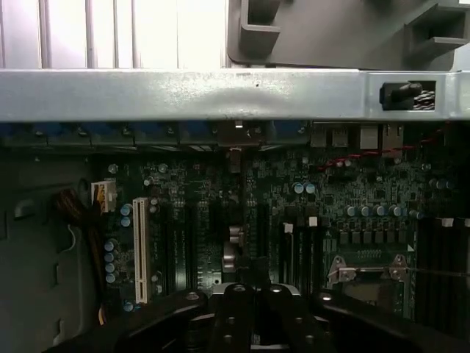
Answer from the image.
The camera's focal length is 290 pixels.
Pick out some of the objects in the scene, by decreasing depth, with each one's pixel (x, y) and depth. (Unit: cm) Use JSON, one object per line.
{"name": "gray plastic panel", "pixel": [374, 34], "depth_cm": 25.9}
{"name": "green motherboard", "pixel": [335, 218], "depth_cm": 25.1}
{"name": "red wire", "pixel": [432, 138], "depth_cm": 25.0}
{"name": "gray plastic panel", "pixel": [47, 291], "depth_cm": 17.9}
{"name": "black cable bundle", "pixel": [67, 203], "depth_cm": 17.6}

